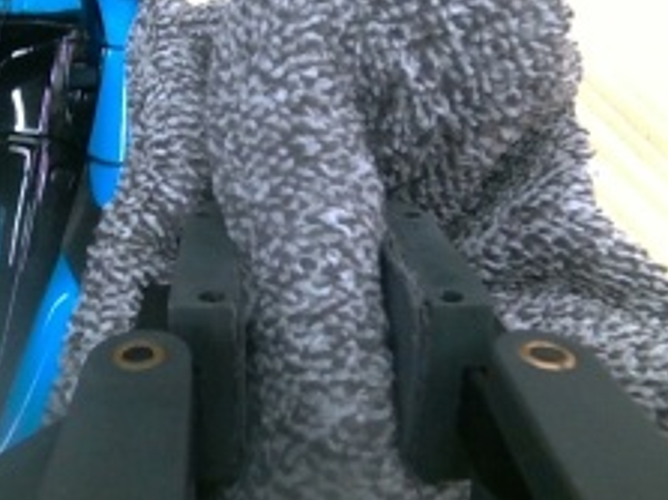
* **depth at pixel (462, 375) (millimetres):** 69
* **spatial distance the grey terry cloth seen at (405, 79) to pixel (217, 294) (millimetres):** 36
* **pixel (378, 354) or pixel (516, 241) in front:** pixel (378, 354)
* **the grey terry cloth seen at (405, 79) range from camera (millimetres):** 80
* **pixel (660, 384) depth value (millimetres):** 80
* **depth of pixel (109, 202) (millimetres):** 96
